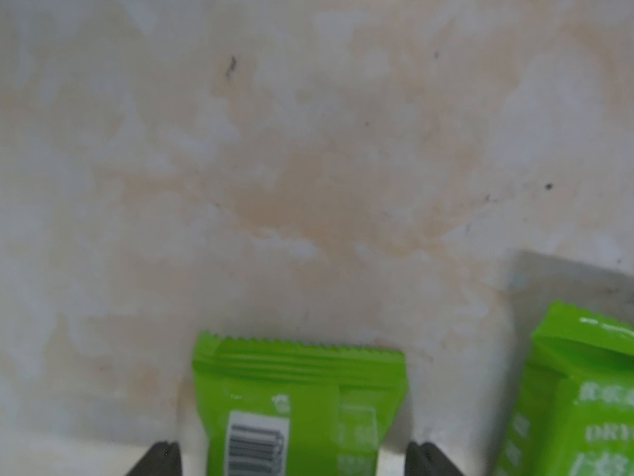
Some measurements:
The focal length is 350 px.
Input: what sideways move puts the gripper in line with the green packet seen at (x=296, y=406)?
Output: 5 millimetres to the right
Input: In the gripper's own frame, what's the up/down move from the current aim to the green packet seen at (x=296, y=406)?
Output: 18 millimetres up
